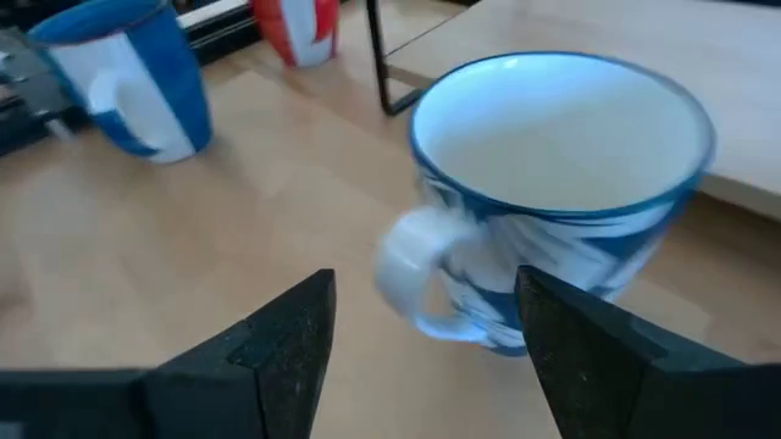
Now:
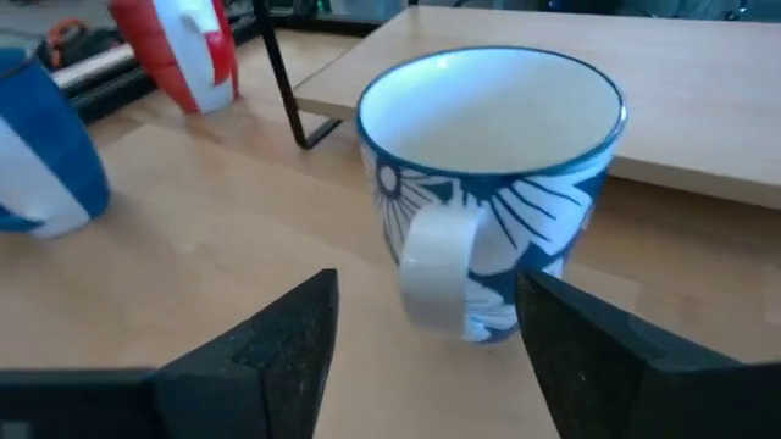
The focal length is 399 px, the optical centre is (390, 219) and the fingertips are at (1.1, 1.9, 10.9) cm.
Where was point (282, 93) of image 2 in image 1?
[375, 58]
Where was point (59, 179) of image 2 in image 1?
[174, 115]
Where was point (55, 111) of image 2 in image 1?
[178, 54]
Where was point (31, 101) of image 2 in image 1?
[160, 43]
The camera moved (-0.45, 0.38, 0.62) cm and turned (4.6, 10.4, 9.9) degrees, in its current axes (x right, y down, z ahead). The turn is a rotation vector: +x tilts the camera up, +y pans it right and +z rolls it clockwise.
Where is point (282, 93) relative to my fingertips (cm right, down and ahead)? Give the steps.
Match in image 1: (375, 58)
Lens distortion: small
With the camera's turn undone = (375, 58) rotated by (-4.6, -10.4, -9.9) degrees = (278, 101)
Shift in y = 101 - 93 = 8 px, too small to triangulate
Depth by eye ~ 28.3 cm
Right of the camera = (x - centre x) * depth / focal length = (282 - 390) * 28.3 / 399 = -7.7 cm
Down from the camera = (y - centre y) * depth / focal length = (93 - 219) * 28.3 / 399 = -8.9 cm
From the fingertips = (right, down, depth) - fingertips = (-7.7, -8.9, 28.3) - (1.1, 1.9, 10.9) = (-8.8, -10.8, 17.4) cm
Between the fingers? no
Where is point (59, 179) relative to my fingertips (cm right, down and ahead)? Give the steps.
Match in image 1: (174, 115)
Lens distortion: small
With the camera's turn undone = (174, 115) rotated by (-4.6, -10.4, -9.9) degrees = (59, 187)
Shift in y = 187 - 179 = 8 px, too small to triangulate
Depth by eye ~ 24.4 cm
Right of the camera ~ -20.6 cm
Down from the camera ~ -2.5 cm
From the fingertips = (right, down, depth) - fingertips = (-20.6, -2.5, 24.4) - (1.1, 1.9, 10.9) = (-21.7, -4.4, 13.5) cm
Between the fingers? no
